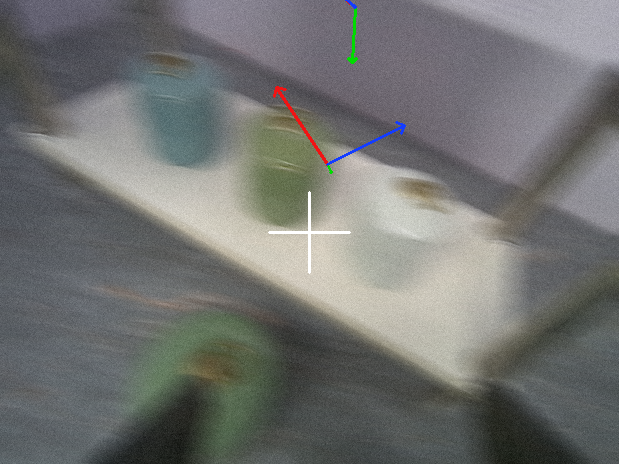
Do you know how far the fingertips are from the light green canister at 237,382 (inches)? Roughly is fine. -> 4 inches.
